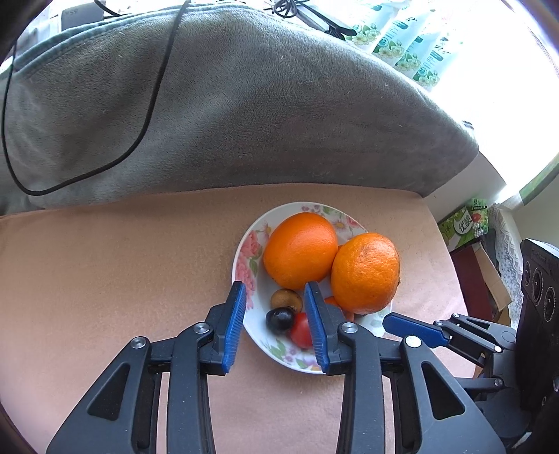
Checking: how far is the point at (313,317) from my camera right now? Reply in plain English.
Measured from the camera, the point at (313,317) is 0.092m away.

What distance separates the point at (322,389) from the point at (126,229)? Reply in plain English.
The distance separating the point at (322,389) and the point at (126,229) is roughly 0.264m.

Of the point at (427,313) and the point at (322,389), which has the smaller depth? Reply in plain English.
In the comparison between the point at (427,313) and the point at (322,389), the closer to the camera is the point at (322,389).

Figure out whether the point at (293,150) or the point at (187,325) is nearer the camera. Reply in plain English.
From the camera's viewpoint, the closer of the point at (187,325) and the point at (293,150) is the point at (187,325).

